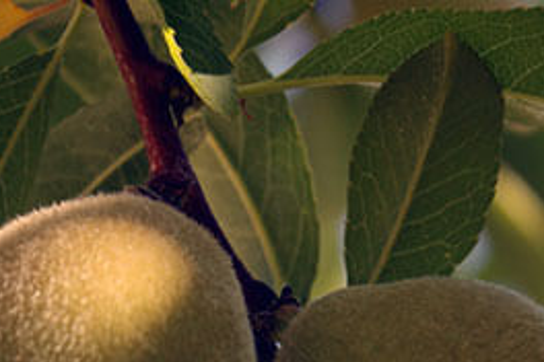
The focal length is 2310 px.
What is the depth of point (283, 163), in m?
0.361
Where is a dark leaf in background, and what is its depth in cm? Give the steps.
Position in the image: (423, 167)
Opposite edges: (386, 280), (462, 44)
Size in pixels = √((462 - 386)² + (280 - 44)²) = 248 px
True size ≈ 3.5 cm
Distance from the camera = focal length × true size / size in pixels = 2310 × 3.5 / 248 = 32.6 cm
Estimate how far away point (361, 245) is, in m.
0.329
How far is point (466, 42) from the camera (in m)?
0.310
